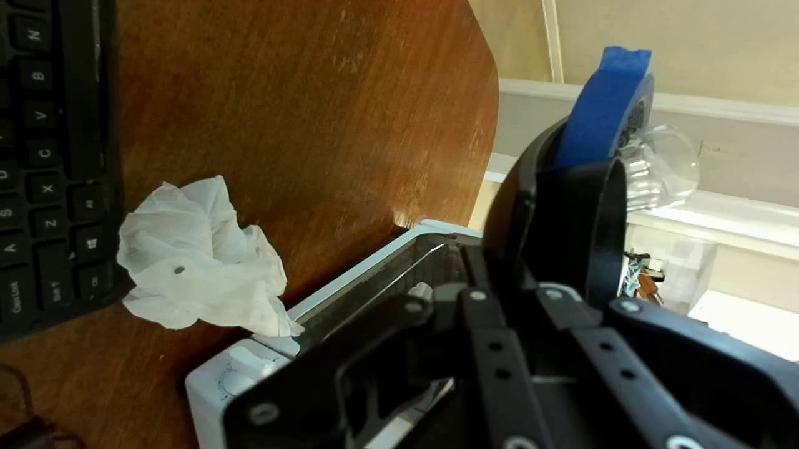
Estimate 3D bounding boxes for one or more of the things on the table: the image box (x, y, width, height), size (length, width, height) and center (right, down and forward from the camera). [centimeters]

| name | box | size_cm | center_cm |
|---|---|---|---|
| crumpled white tissue | [117, 176, 187, 161] | [14.2, 10.2, 5.1] | [-13.3, 2.3, 33.9] |

